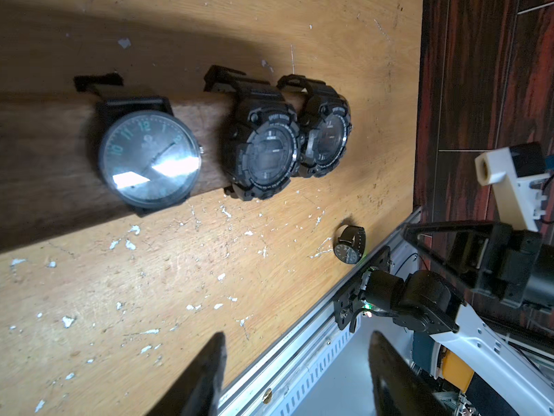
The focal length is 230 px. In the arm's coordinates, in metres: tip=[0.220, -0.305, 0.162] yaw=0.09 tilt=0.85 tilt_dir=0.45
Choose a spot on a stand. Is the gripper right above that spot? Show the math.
Stand: pixel (24, 151)
Spot straight below the gripper: (162, 250)
Gap right in the image: about -0.064 m
Gap up in the image: about 0.071 m
Image right, in the arm's axes = (cos(yaw), sin(yaw)) = (cos(0.09), sin(0.09)) = (0.996, 0.090)
Image up, in the arm's axes = (-sin(yaw), cos(yaw)) = (-0.090, 0.996)
Move = gap right * image right + gap up * image up = -0.064 * (0.996, 0.090) + 0.071 * (-0.090, 0.996) = (-0.070, 0.065) m
Goal = tip + move = (0.220, -0.305) + (-0.070, 0.065) = (0.150, -0.240) m
Length of the move = sqrt((-0.070)^2 + 0.065^2) = 0.096 m
Lined up (within 0.02 m)? 0.096 >= 0.02, so no
